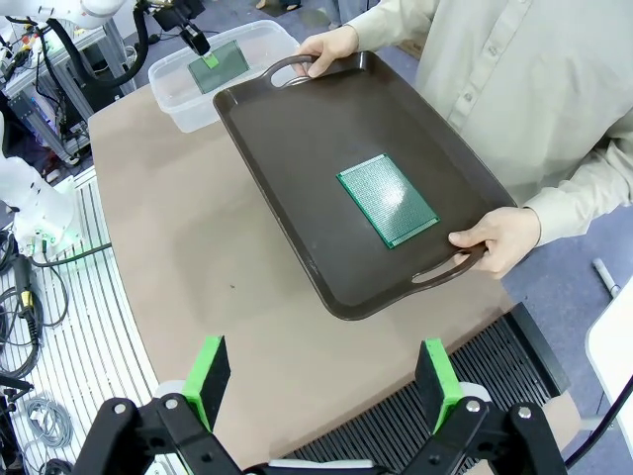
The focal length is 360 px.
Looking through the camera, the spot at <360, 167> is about 50 cm away.
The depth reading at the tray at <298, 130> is 53 cm.
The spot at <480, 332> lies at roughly 53 cm from the camera.
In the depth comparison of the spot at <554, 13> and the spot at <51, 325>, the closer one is the spot at <554, 13>.
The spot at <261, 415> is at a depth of 50 cm.
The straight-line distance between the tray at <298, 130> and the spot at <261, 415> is 44 cm.
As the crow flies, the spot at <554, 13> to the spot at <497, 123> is 20 cm.
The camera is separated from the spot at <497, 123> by 48 cm.
